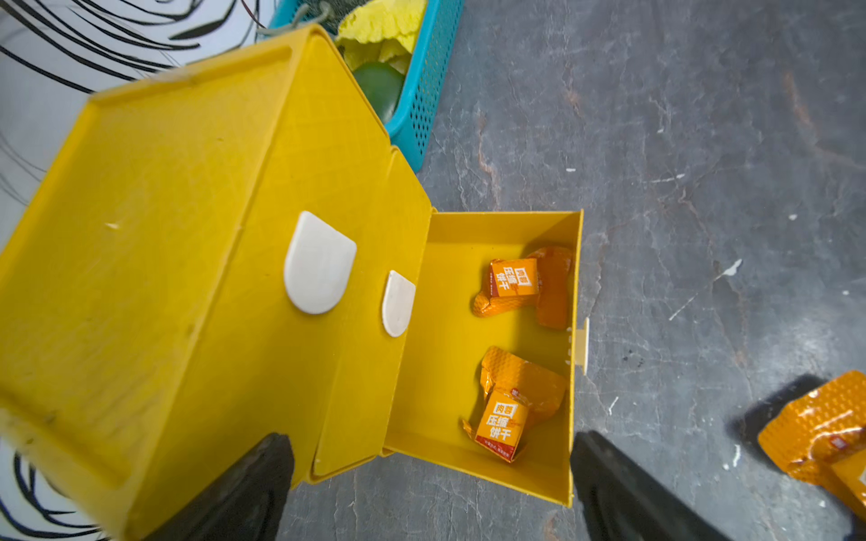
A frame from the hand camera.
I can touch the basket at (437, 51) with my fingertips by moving 1.0 centimeters to the right, 14.5 centimeters up and 36.2 centimeters forward.
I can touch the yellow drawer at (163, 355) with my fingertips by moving 9.2 centimeters to the left, 1.7 centimeters up and 1.9 centimeters forward.
